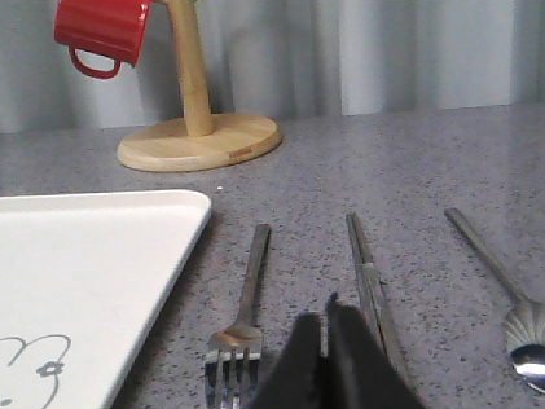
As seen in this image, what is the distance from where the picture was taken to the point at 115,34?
519 millimetres

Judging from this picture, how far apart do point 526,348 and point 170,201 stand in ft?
0.883

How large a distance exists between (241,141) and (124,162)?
0.102 m

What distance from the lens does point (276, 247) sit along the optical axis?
1.287 feet

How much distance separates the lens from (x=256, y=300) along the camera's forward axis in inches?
13.28

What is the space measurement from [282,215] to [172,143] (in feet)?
0.618

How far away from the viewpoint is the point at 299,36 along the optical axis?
2.142 feet

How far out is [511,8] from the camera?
23.95 inches

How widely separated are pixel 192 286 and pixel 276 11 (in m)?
0.370

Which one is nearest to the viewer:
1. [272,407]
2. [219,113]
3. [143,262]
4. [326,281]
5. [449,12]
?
[272,407]

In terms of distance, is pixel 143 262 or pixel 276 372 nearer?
pixel 276 372

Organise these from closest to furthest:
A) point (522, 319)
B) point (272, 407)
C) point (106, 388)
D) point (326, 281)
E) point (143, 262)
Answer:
point (272, 407)
point (106, 388)
point (522, 319)
point (326, 281)
point (143, 262)

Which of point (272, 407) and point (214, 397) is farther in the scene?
point (214, 397)

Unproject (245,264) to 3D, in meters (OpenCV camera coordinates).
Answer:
(-0.016, 0.035, 0.376)

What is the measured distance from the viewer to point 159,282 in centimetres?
36.2

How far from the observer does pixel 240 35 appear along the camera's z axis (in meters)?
0.647

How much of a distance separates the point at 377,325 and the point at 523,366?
69 mm

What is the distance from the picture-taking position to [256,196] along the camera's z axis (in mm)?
474

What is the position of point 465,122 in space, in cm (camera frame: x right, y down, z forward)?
(18.6, -7.9, 60.1)

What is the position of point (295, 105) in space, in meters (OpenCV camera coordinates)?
(0.025, -0.106, 0.681)

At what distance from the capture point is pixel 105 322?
0.329 metres

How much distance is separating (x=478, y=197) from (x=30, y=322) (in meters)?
0.288

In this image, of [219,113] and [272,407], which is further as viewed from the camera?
[219,113]
